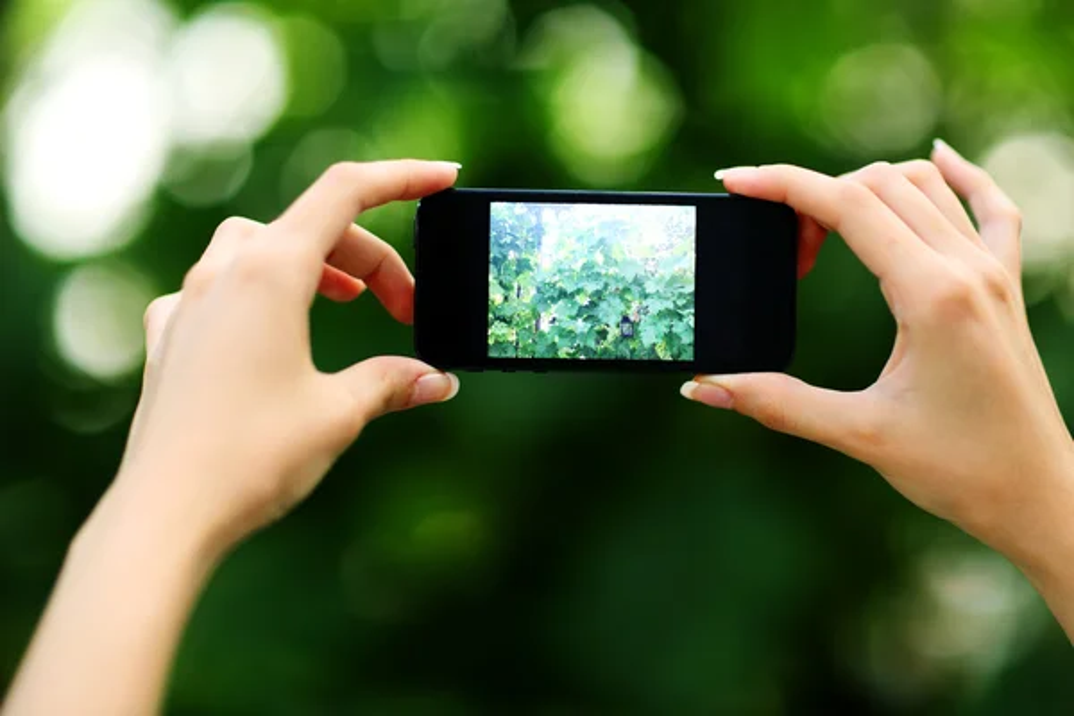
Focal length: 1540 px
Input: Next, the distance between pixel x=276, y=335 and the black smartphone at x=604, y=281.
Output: ~0.133 metres
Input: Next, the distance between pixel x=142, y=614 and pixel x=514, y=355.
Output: ~0.174 metres
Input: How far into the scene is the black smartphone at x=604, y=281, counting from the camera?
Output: ~0.502 metres
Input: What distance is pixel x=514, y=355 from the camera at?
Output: ~0.503 metres
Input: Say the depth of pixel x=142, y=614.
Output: ~0.364 metres
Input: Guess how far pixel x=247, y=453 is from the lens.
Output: ~0.399 metres
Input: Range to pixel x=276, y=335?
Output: ~0.407 metres
